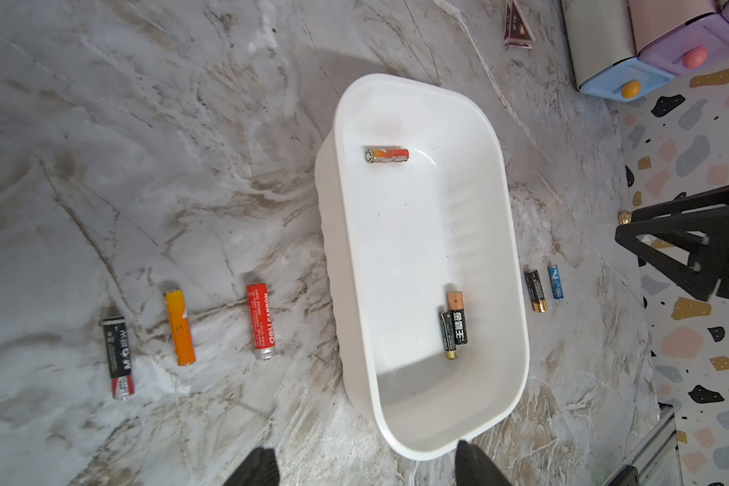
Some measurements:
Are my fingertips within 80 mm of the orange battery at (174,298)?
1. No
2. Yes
1.
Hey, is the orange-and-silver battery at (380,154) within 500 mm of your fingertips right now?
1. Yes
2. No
1.
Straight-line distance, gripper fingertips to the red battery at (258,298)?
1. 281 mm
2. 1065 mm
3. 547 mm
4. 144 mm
4.
